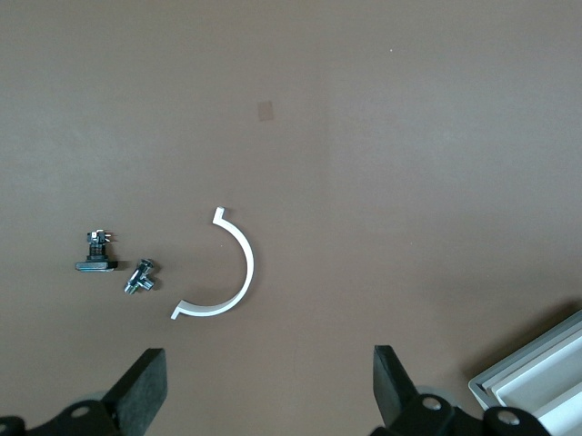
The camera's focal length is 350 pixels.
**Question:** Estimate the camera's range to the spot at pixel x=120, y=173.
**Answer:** 55.0 cm

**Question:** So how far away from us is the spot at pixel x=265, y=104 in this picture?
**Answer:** 54.3 cm

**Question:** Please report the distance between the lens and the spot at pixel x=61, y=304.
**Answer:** 57.0 cm

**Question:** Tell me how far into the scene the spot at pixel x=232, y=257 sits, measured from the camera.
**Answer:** 56.8 cm

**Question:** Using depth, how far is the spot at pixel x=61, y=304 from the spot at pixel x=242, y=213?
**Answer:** 33.2 cm

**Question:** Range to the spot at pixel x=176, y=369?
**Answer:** 58.6 cm

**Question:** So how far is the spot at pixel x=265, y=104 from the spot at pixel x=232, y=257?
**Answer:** 24.7 cm

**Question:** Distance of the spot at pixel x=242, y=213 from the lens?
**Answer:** 56.1 cm

